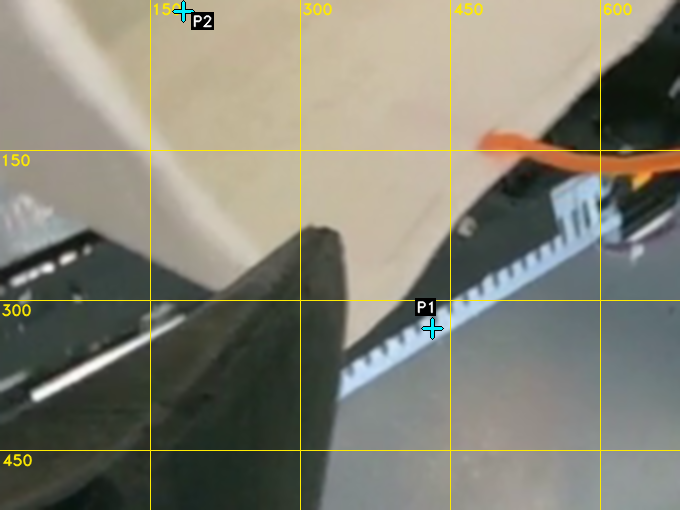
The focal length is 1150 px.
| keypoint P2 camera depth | 0.467 metres. |
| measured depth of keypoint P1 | 0.610 metres. |
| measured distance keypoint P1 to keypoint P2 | 0.226 metres. |
